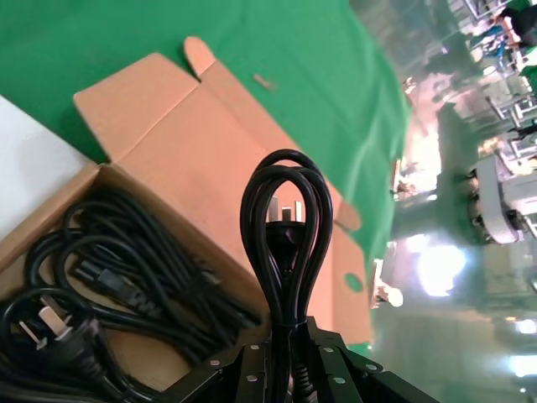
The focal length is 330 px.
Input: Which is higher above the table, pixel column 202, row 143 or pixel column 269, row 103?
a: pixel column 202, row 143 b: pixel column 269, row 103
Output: a: pixel column 202, row 143
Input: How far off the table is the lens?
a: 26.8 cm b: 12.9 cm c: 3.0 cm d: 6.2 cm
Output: a: 26.8 cm
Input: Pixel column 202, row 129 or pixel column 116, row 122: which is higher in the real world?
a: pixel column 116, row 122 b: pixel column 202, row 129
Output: a: pixel column 116, row 122
